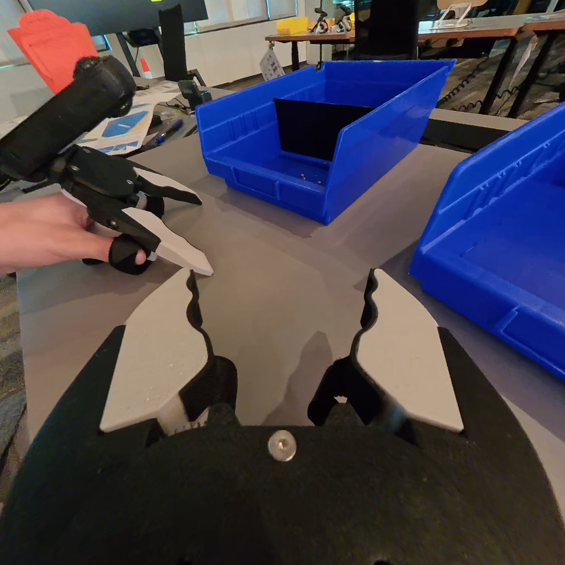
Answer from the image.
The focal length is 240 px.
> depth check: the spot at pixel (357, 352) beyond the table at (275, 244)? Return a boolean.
false
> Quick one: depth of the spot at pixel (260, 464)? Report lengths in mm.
47 mm
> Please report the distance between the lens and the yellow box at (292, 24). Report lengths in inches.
98.9 in
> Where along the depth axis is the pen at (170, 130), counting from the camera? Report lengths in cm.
61.2 cm
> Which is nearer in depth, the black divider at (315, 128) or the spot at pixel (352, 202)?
the spot at pixel (352, 202)
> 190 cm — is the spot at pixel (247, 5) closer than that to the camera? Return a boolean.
false
